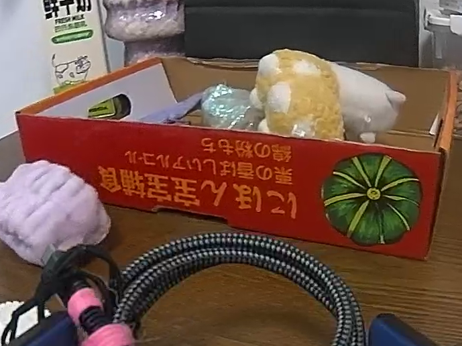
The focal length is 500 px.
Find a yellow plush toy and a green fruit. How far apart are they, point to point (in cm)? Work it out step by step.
Yellow plush toy: at (298, 97), depth ≈ 31.4 cm
Green fruit: at (369, 194), depth ≈ 27.4 cm
Offset across the image ≈ 7.1 cm
Depth offset = 31.4 − 27.4 = 4.0 cm
Straight-line distance = √(offset across the image² + depth offset²) = √(7.1² + 4.0²) = 8.1 cm
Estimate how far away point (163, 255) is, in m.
0.156
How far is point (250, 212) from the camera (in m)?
0.318
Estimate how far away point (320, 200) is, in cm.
29.0
